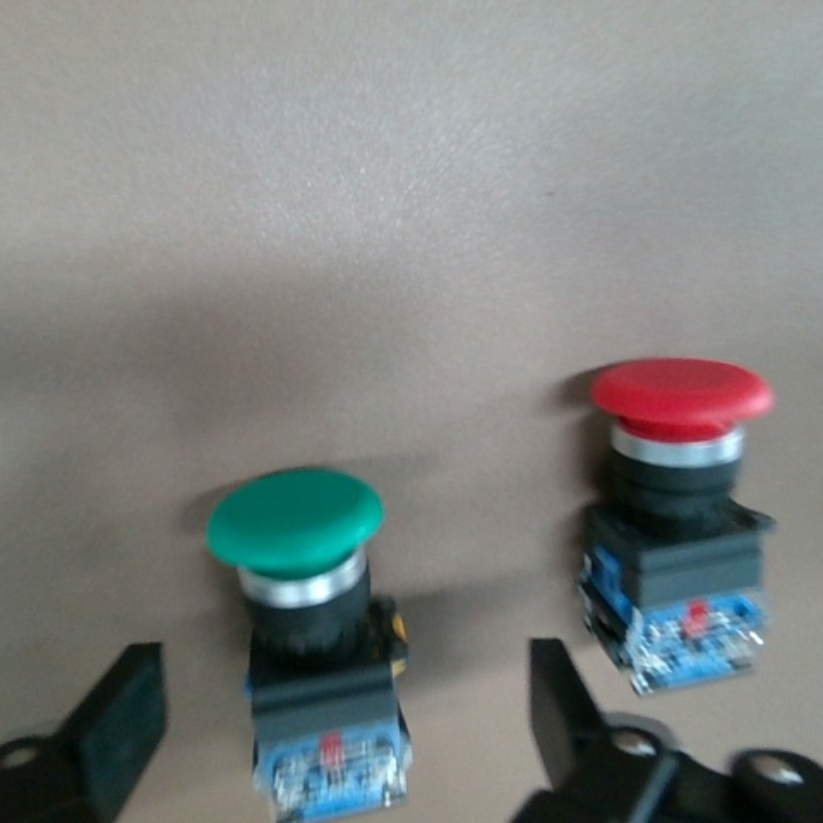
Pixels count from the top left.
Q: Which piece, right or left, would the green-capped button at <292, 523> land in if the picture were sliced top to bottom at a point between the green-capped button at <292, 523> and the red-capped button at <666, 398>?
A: Left.
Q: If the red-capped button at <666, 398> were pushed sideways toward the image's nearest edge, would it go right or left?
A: Right.
